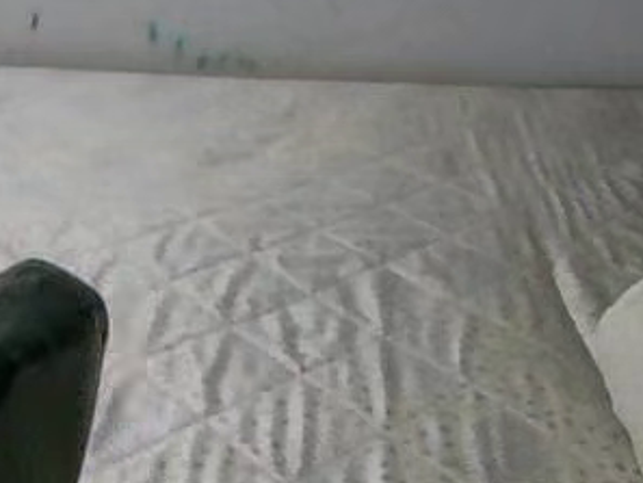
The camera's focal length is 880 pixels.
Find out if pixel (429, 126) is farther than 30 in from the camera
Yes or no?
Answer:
Yes.
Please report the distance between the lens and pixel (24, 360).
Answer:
Approximately 7.6 cm.
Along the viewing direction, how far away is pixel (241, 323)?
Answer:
Approximately 77.6 cm.
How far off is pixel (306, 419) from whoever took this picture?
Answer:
Approximately 67.0 cm.
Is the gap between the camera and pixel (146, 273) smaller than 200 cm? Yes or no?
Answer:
Yes.
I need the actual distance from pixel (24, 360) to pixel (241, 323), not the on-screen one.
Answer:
Approximately 70.4 cm.
